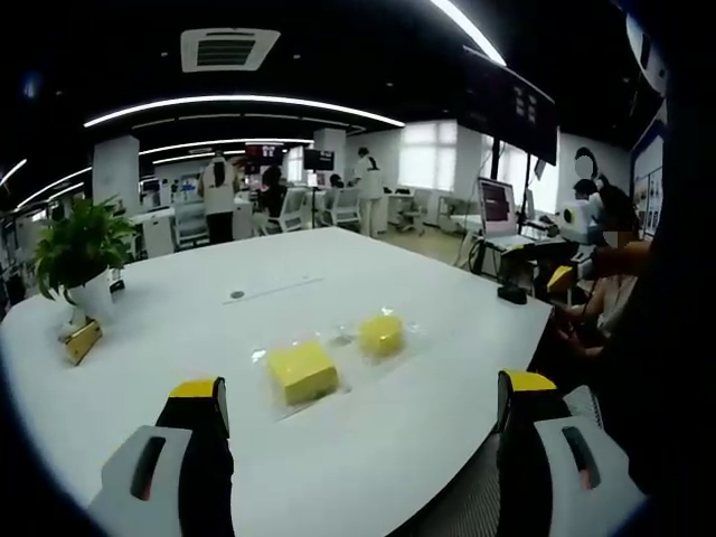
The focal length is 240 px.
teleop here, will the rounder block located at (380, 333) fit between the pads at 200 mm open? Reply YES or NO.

YES.

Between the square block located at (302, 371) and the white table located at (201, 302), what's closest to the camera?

The square block.

